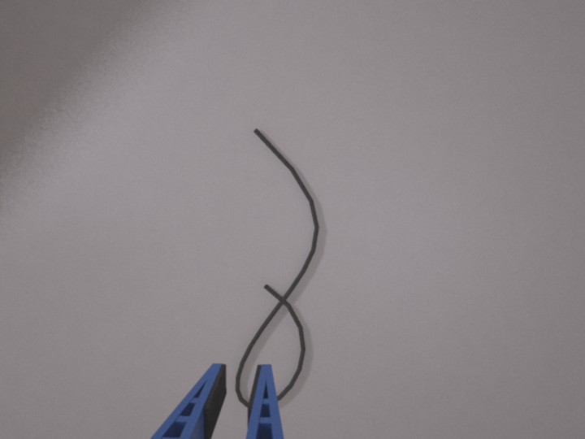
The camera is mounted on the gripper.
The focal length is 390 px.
1. Looking at this photo, what's the depth of the spot at (584, 49) (cm)? No need to be exact. Don't use digits.
Thirty-six centimetres
2. Looking at this photo, what's the depth of the spot at (377, 317) (cm)? No need to be exact. Don't use digits.
Thirty-eight centimetres
3. Looking at this photo, what's the depth of the spot at (449, 290) (cm)? No need to be exact. Don't use digits.
Thirty-seven centimetres
